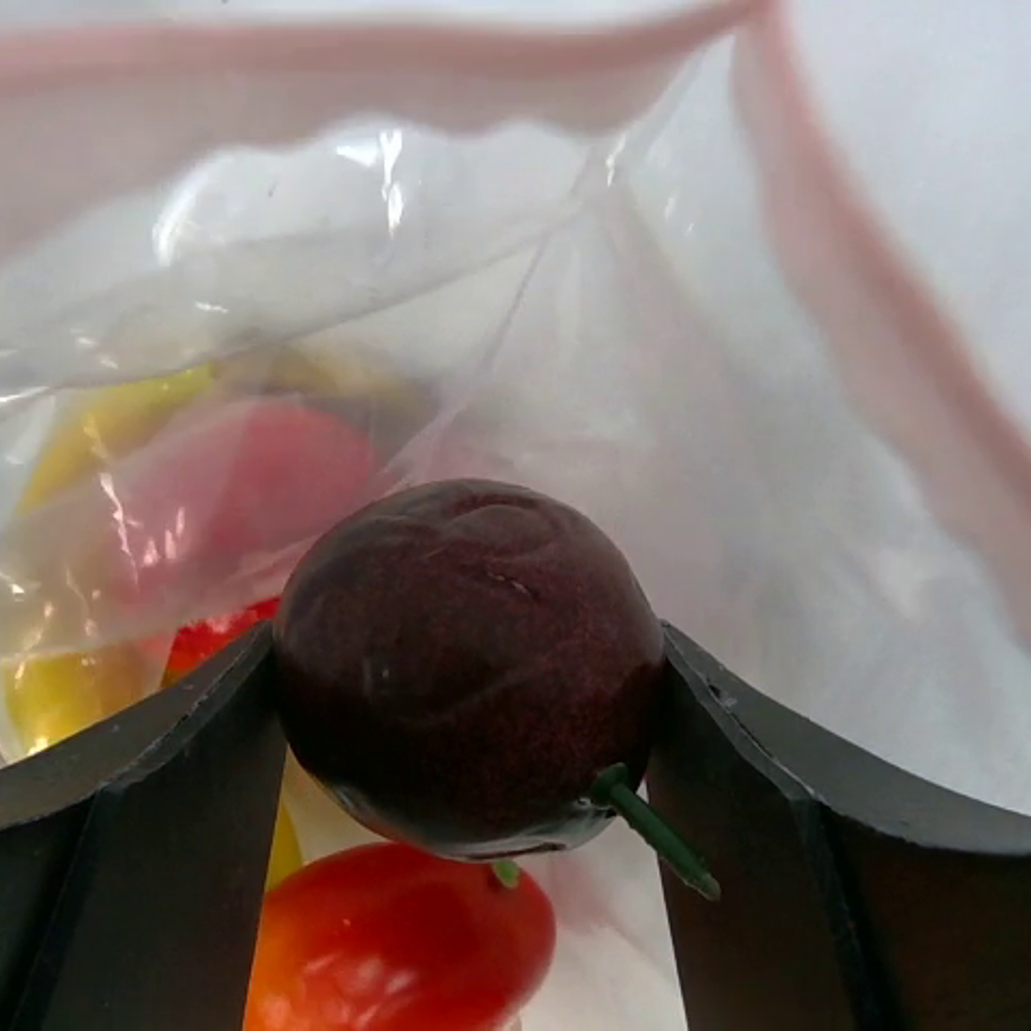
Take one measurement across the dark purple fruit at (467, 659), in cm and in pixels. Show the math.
True size ≈ 5.4 cm
Endpoints: (429, 483), (511, 857)
Size in the image = √((511 − 429)² + (857 − 483)²) = 383 px
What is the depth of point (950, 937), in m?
0.05
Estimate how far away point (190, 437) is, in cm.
22.9
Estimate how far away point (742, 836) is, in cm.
9.0
